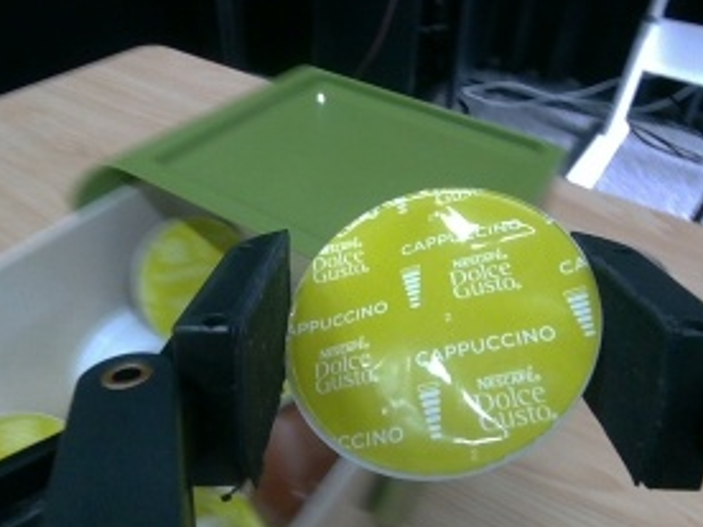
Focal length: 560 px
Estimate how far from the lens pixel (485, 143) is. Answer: 243 mm.
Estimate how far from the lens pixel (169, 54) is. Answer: 629 mm.
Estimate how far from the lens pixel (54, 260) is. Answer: 199 mm.
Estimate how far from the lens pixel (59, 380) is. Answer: 220 mm.
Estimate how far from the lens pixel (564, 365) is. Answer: 81 mm.
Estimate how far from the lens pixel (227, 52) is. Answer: 1319 mm.
